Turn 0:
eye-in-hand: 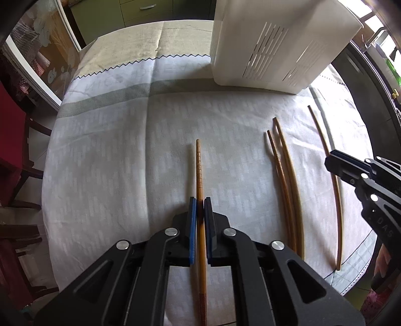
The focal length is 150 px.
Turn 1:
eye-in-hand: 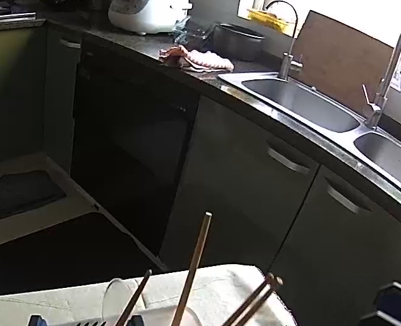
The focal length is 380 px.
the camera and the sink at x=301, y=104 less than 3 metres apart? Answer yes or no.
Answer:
yes
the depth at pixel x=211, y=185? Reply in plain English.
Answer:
That's 1.167 metres.
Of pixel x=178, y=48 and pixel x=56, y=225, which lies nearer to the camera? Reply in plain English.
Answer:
Looks like pixel x=178, y=48.
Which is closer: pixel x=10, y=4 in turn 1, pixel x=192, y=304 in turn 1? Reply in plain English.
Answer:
Pixel x=192, y=304 in turn 1 is nearer.
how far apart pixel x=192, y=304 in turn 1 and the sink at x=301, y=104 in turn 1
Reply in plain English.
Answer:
I'd say 0.995 metres.
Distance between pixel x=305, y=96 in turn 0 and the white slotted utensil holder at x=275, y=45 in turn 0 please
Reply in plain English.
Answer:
approx 0.123 metres
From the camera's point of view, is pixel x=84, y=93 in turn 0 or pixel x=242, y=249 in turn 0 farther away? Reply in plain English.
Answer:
Pixel x=84, y=93 in turn 0 is further away.
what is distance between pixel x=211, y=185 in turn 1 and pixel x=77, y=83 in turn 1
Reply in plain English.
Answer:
Just about 0.718 metres.
